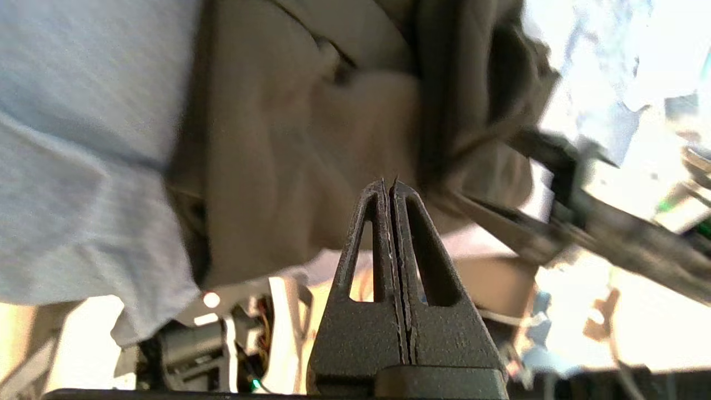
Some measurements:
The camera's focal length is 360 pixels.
(1) So which is further, point (196, 377) or point (590, 348)? Tell me briefly.
Solution: Point (590, 348), I'd say.
(2) Identify whichever of point (624, 123) and point (316, 157) lies farther from the camera. Tell me briefly.
Solution: point (624, 123)
(3) Where along the depth axis is point (633, 351), counting from the camera? Tell me briefly.
Solution: I'd say 148.2cm.
(4) How far from point (39, 227) is point (196, 377)? Tell me briefly.
Solution: About 68.9cm.
(5) the depth at point (106, 181)? Tell me briefly.
Solution: Roughly 20.6cm from the viewpoint.
(6) Estimate the real-world distance between point (590, 348) and point (316, 157). Tell me briefly.
Solution: Close to 179.1cm.
